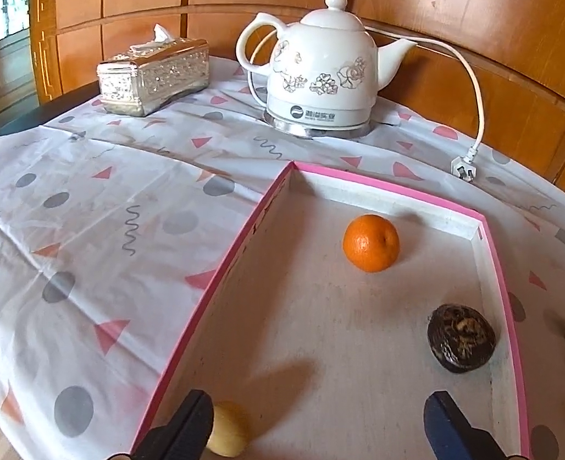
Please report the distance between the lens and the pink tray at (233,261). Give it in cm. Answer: The camera is 21.0 centimetres from the pink tray at (233,261).
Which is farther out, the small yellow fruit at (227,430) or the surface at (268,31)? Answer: I'd go with the surface at (268,31).
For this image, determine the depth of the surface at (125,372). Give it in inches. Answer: Estimated at 6.6 inches.
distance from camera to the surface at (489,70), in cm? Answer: Its depth is about 39.0 centimetres.
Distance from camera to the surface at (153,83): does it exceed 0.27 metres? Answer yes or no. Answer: yes
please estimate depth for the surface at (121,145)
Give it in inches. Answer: Maybe 15.7 inches.
